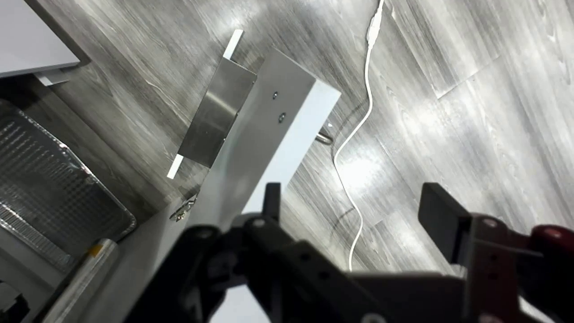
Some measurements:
From the viewpoint of this shot, is the surface at column 359, row 114 under 50 cm away? -> No
Need to know the nearer one: the surface at column 158, row 104 or the long roll at pixel column 83, row 278. -> long roll at pixel column 83, row 278
distance camera the surface at column 315, row 18
(Unit: cm) Round it. Digits only. -> 93
